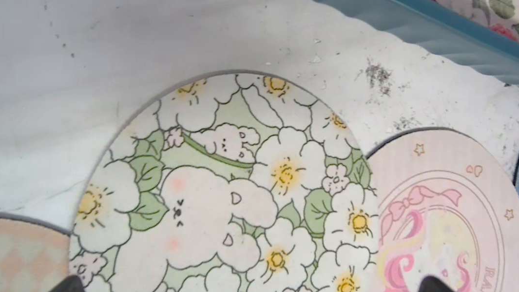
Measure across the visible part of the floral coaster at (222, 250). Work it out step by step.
Physical span ≈ 17.6 cm
Edges: (72, 239), (376, 239)
Span in the image = 376 − 72 = 304 px
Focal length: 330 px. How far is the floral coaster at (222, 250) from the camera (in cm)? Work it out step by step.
Distance from the camera = focal length × physical span ÷ span in the image = 330 × 17.6 ÷ 304 = 19.1 cm
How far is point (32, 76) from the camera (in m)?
0.16
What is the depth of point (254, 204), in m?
0.19
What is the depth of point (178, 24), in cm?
17.8
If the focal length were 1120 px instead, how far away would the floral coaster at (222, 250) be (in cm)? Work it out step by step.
Distance from the camera = focal length × physical span ÷ span in the image = 1120 × 17.6 ÷ 304 = 64.8 cm
